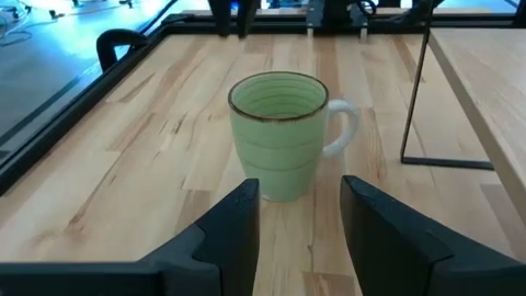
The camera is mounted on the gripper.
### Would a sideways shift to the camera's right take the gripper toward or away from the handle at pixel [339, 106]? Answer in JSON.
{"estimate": "toward"}

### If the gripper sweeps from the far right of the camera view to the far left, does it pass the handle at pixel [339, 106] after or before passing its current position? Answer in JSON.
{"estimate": "before"}

